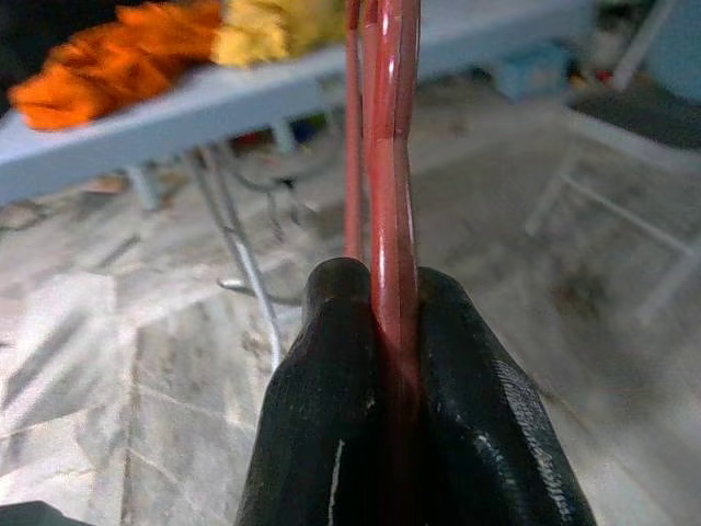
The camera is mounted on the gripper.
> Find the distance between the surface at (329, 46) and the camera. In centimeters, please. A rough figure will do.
57 cm.
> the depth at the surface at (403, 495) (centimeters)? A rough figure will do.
6 cm.
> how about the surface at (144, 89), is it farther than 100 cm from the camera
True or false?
False.
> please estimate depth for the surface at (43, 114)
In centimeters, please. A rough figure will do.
47 cm.
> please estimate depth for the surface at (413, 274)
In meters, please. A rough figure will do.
0.07 m.
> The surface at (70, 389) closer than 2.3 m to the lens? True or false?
True.
